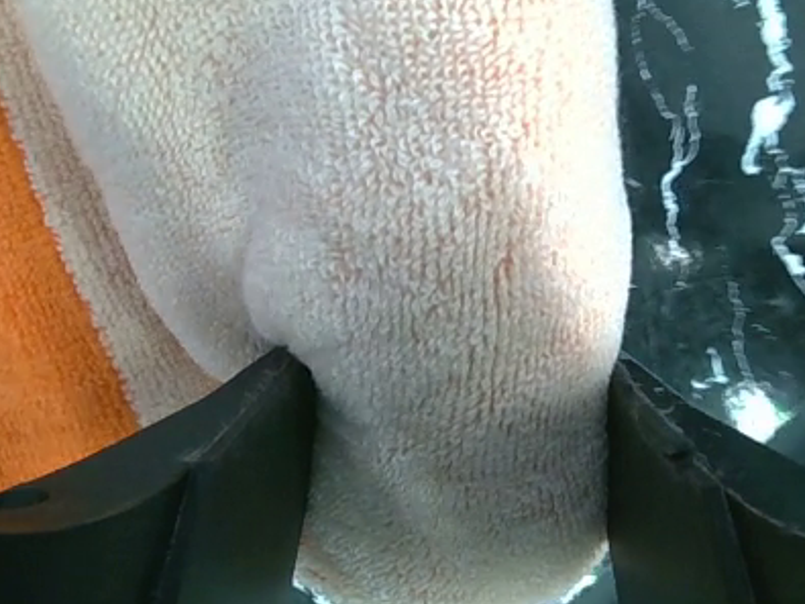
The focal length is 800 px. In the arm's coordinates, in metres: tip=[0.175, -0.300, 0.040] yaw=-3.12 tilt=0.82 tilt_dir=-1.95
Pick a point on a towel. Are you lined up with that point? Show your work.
Towel: pixel (208, 68)
Spot straight below the gripper: (453, 367)
Gap right in the image ≈ -0.044 m
Gap up in the image ≈ 0.051 m
Image right, in the arm's axes = (cos(yaw), sin(yaw)) = (cos(-3.12), sin(-3.12)) = (-1.000, -0.022)
Image up, in the arm's axes = (-sin(yaw), cos(yaw)) = (0.022, -1.000)
Move = gap right * image right + gap up * image up = -0.044 * (-1.000, -0.022) + 0.051 * (0.022, -1.000) = (0.045, -0.050) m
Target = tip + move = (0.175, -0.300) + (0.045, -0.050) = (0.220, -0.350) m
Length of the move = sqrt(0.045^2 + (-0.050)^2) = 0.067 m
Lined up (within 0.02 m)? 0.067 >= 0.02, so no
